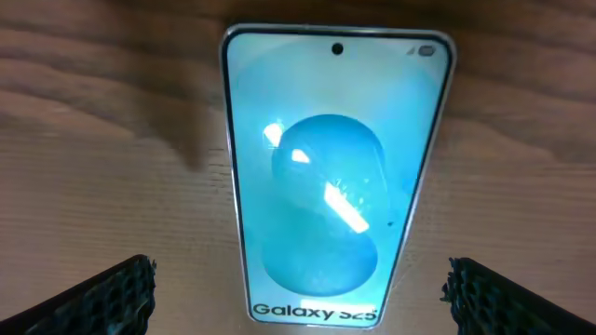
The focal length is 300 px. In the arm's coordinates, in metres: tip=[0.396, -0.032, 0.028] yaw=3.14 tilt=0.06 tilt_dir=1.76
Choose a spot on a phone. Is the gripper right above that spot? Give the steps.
Phone: at (336, 88)
Where the gripper would land: (297, 217)
Error right in the picture ≈ 0.012 m
Error up in the picture ≈ 0.051 m
Picture right, in the arm's axes = (cos(yaw), sin(yaw)) = (cos(3.14), sin(3.14)) = (-1.000, 0.002)
Picture up, in the arm's axes = (-sin(yaw), cos(yaw)) = (-0.002, -1.000)
Move = error right × picture right + error up × picture up = 0.012 × (-1.000, 0.002) + 0.051 × (-0.002, -1.000) = (-0.012, -0.051) m
New position = tip + move = (0.396, -0.032) + (-0.012, -0.051) = (0.384, -0.083) m
Distance to move = √((-0.012)² + (-0.051)²) = 0.052 m
Lined up (within 0.02 m)? 0.052 ≥ 0.02, so no
